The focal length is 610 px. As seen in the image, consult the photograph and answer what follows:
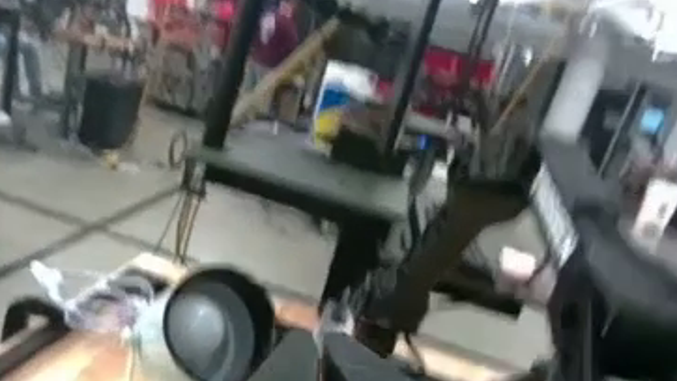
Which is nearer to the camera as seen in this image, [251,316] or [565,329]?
[565,329]

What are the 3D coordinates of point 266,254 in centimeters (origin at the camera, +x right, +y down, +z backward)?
(-36.4, 32.3, -299.2)

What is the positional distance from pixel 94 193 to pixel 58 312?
2.608 m

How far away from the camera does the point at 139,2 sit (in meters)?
4.014

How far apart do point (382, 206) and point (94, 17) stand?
346.4 centimetres

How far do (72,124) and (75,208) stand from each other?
3.734 feet

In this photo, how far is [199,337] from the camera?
0.495 metres

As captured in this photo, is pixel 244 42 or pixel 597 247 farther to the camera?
pixel 244 42

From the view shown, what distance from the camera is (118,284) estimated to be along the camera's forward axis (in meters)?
0.739

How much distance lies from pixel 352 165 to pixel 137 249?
1.609 metres

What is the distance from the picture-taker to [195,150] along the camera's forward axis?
113.7cm

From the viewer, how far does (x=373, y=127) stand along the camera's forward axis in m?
1.319

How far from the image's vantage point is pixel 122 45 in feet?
12.857

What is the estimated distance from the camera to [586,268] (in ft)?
1.171

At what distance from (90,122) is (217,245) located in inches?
54.64

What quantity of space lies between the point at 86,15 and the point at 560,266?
4103 mm

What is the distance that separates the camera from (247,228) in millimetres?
3259

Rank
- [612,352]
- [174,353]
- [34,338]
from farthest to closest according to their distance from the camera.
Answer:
[34,338] > [174,353] > [612,352]

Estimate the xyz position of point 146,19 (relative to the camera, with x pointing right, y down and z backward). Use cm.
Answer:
(-128.7, -114.0, -404.4)

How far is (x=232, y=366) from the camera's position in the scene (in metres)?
0.508

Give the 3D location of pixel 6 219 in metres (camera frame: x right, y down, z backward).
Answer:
(-1.457, 0.121, -2.503)

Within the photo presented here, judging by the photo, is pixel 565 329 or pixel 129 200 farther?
pixel 129 200

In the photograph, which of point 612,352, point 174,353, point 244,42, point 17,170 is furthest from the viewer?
point 17,170
